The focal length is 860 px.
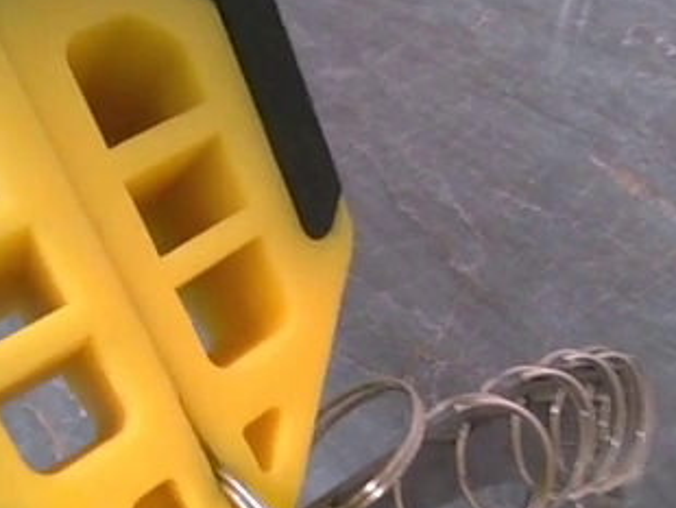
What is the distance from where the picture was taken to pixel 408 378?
32.8cm

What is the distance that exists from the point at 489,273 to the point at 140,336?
301 millimetres

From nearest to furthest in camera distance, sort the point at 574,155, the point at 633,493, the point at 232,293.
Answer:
the point at 232,293 → the point at 633,493 → the point at 574,155

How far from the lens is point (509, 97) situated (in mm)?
458

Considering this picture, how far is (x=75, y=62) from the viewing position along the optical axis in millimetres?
76

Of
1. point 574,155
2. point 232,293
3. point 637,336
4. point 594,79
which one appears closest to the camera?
point 232,293

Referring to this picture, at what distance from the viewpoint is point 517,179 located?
1.346 ft

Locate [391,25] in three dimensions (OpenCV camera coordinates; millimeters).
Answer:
(31, -134, 508)

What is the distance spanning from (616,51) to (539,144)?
102 millimetres

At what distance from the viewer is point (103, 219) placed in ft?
0.251

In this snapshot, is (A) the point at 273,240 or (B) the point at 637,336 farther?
(B) the point at 637,336

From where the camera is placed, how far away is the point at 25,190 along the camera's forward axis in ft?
0.235

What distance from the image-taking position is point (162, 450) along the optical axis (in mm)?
81

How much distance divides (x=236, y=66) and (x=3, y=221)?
26mm

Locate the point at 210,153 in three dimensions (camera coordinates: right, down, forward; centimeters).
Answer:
(-1.2, -1.0, 8.4)

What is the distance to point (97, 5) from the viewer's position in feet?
0.245

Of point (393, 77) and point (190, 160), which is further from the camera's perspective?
point (393, 77)

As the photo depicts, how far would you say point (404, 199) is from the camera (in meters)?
0.400

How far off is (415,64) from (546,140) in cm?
9.1

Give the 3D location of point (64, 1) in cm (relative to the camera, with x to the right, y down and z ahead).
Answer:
(-2.3, -2.1, 7.3)

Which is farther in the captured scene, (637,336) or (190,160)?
(637,336)

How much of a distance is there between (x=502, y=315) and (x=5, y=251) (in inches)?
11.60

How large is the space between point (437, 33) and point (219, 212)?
438 mm
